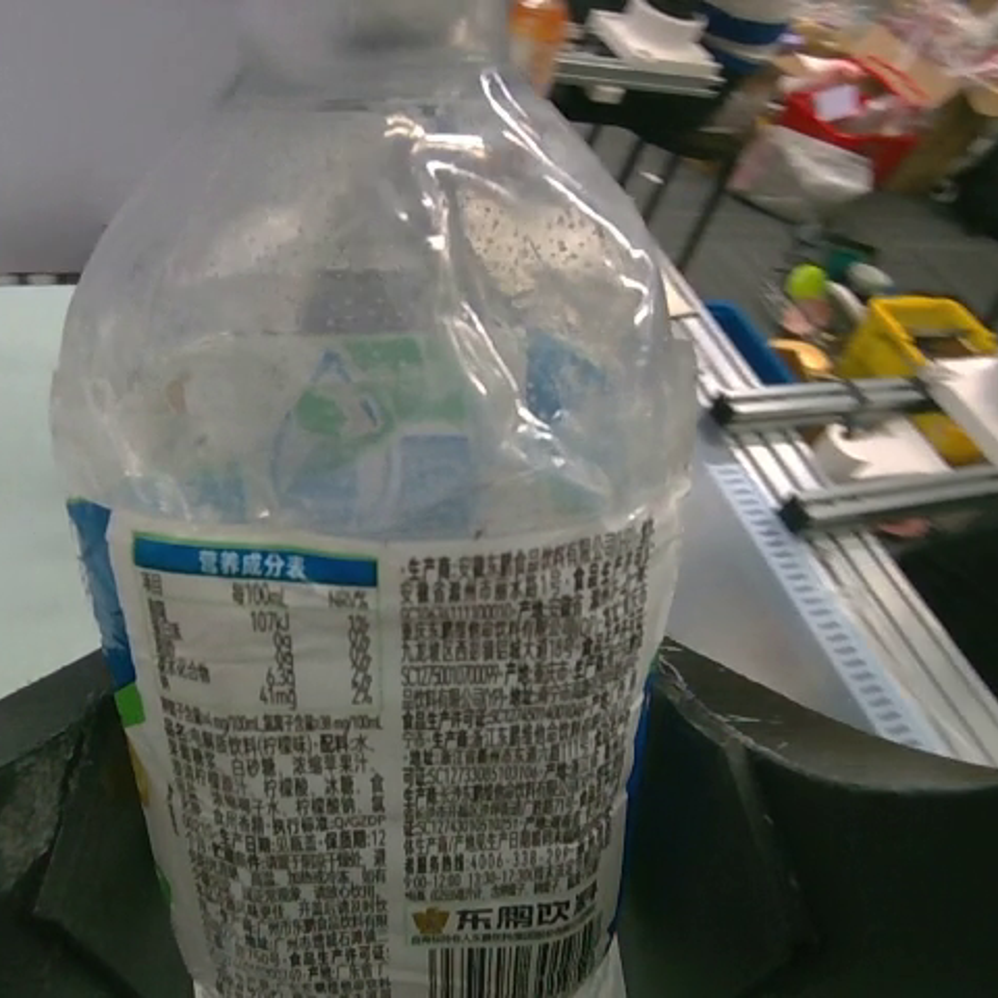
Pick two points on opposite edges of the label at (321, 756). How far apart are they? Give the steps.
Real size ≈ 5.3 cm
Opposite edges: (138, 755), (629, 759)
Apparent size = √((629 − 138)² + (759 − 755)²) = 491 px
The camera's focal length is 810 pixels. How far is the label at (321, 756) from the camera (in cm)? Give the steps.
Depth = focal length × real size / apparent size = 810 × 5.3 / 491 = 8.7 cm
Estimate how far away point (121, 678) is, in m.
0.084
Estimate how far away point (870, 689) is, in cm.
60.9
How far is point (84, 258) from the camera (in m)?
0.745
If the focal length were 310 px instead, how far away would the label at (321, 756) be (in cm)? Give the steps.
Depth = focal length × real size / apparent size = 310 × 5.3 / 491 = 3.3 cm
